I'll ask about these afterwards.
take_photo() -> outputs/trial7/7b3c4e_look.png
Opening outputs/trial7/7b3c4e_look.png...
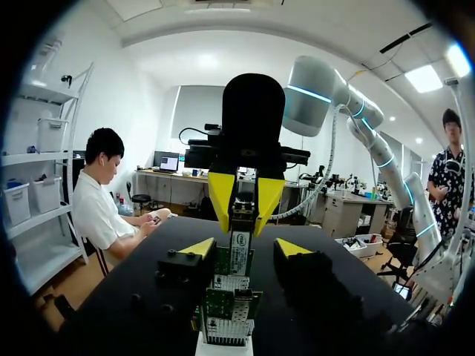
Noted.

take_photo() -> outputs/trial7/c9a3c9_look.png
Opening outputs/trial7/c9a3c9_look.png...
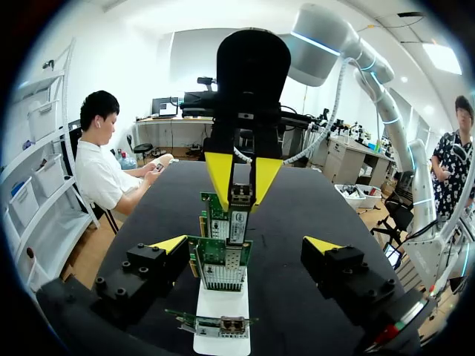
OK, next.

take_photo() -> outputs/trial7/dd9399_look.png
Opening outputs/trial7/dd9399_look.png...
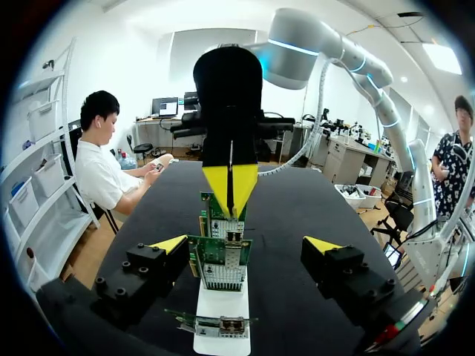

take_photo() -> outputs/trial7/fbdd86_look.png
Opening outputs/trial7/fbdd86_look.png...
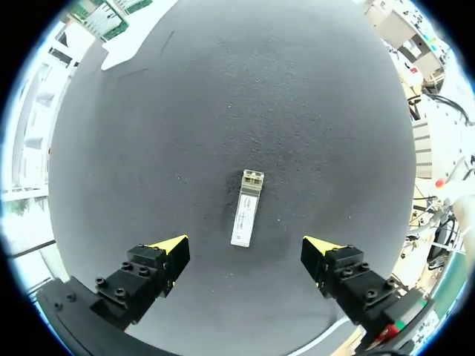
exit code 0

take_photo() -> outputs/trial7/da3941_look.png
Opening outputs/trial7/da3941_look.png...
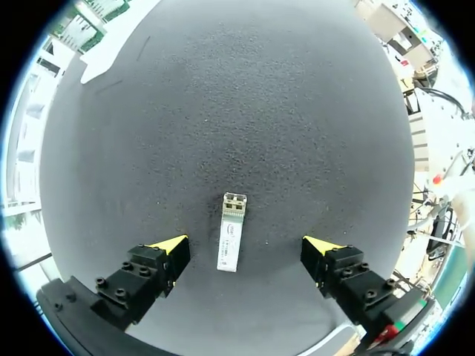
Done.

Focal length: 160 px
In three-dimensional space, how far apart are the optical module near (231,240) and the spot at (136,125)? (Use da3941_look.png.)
0.113 m.
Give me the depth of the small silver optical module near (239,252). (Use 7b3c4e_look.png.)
0.098 m.
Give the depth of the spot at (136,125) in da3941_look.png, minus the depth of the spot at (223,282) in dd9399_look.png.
-0.074 m.
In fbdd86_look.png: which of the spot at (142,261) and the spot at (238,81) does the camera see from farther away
The spot at (238,81).
